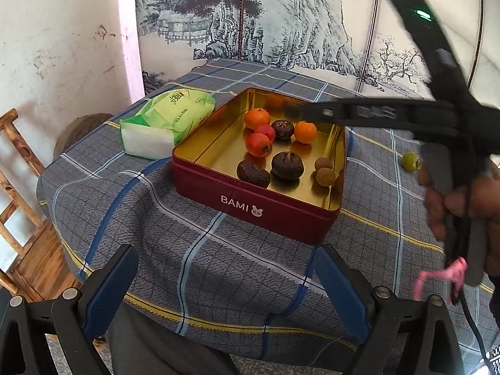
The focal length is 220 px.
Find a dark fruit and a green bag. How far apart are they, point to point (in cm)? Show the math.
Dark fruit: pixel (246, 171), depth ≈ 23.3 cm
Green bag: pixel (165, 121), depth ≈ 25.7 cm
Difference across the image ≈ 11.6 cm
Depth difference = 25.7 - 23.3 = 2.4 cm
Straight-line distance = √(difference across the image² + depth difference²) = √(11.6² + 2.4²) = 11.8 cm
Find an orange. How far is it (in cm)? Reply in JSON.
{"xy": [304, 130], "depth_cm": 31.4}
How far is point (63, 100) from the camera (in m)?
0.675
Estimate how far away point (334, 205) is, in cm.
20.8
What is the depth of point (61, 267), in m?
0.451
